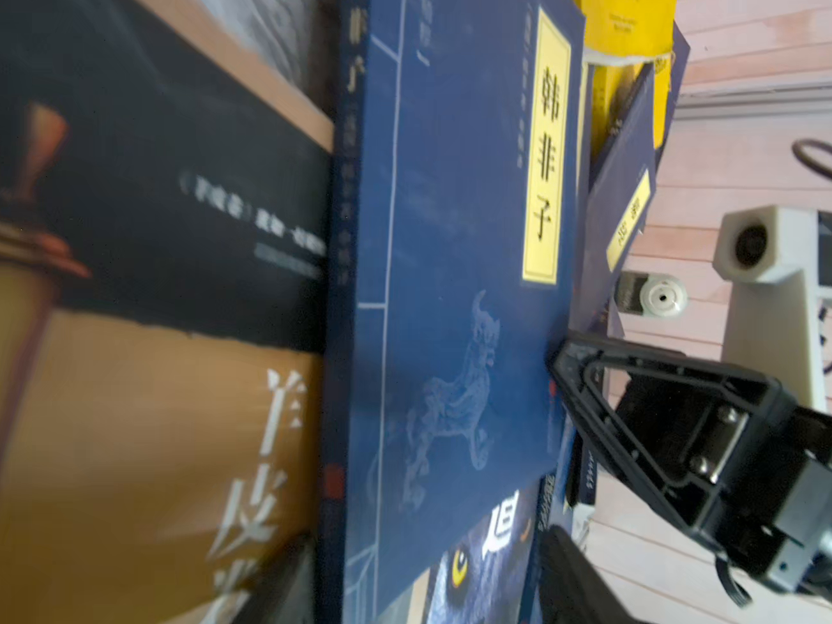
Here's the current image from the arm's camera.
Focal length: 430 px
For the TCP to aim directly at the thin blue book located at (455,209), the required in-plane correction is 1 centimeter right and 6 centimeters up.
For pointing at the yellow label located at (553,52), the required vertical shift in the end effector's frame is up.
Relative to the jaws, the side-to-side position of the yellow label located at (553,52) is 5 centimeters right.
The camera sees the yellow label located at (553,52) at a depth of 17 centimeters.
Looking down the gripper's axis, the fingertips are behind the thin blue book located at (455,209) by 5 centimeters.
